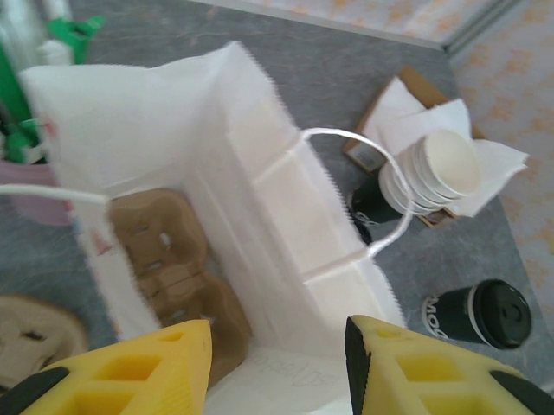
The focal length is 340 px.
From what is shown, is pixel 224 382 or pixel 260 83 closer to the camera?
pixel 260 83

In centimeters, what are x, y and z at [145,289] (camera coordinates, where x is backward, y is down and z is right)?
(-36.2, 8.6, -13.6)

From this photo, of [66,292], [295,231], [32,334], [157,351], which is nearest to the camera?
[157,351]

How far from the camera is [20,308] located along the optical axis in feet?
0.941

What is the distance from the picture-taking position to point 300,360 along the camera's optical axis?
0.270m

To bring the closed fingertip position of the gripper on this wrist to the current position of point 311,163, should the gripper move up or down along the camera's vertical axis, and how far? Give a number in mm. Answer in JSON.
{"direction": "up", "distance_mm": 61}

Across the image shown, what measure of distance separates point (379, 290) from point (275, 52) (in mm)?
502

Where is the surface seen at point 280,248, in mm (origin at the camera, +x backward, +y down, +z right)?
(-245, 29, 5)

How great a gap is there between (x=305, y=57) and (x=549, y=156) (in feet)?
1.697

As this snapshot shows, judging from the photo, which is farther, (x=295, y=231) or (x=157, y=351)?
(x=295, y=231)

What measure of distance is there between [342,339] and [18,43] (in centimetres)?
28.4

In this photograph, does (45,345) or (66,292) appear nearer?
(45,345)

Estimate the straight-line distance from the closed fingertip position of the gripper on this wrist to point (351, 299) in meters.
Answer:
0.124

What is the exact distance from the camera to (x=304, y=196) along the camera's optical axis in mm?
210

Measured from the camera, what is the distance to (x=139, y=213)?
1.240 ft

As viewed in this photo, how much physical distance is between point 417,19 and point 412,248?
0.517 metres

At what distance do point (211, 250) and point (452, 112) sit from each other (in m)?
0.514

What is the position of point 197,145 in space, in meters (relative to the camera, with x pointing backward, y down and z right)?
(-0.306, -0.056, -0.067)

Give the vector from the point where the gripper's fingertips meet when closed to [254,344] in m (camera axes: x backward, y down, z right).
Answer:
(-0.288, 0.119, -0.022)

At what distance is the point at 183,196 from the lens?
39.8 centimetres

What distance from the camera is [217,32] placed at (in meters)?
0.546

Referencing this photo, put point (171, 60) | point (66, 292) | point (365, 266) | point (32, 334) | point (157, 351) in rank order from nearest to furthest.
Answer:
1. point (157, 351)
2. point (365, 266)
3. point (32, 334)
4. point (66, 292)
5. point (171, 60)

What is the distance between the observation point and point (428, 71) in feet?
2.421

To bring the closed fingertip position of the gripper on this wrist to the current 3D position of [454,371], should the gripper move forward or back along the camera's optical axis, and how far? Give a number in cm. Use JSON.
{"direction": "back", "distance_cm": 2.9}

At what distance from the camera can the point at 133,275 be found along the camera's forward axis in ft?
1.229

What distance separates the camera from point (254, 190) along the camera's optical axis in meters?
0.242

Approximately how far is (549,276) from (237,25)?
0.763 m
